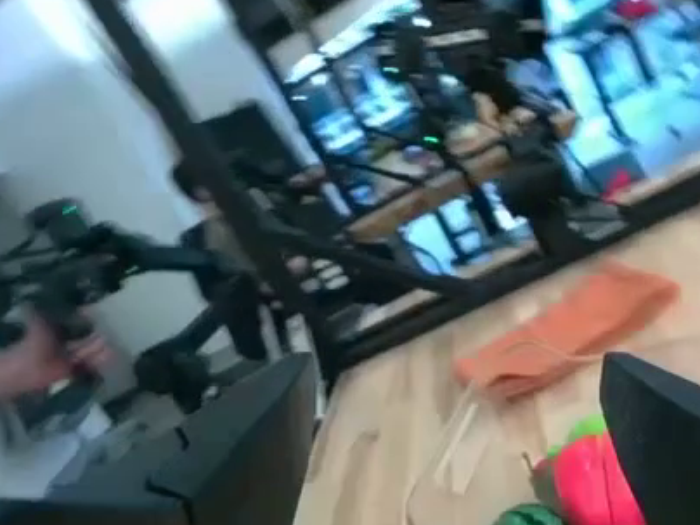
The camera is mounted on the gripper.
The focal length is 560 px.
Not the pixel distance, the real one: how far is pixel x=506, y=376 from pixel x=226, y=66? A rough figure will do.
310 centimetres

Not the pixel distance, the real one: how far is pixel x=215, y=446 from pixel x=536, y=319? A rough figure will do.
58 centimetres

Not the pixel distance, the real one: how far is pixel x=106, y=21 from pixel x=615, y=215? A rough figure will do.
66 centimetres

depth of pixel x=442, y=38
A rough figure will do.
56 centimetres

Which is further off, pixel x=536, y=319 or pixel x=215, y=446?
pixel x=536, y=319

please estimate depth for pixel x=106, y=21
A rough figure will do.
70 centimetres

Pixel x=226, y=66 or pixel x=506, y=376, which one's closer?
pixel x=506, y=376

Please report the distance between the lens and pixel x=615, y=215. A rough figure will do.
71 centimetres

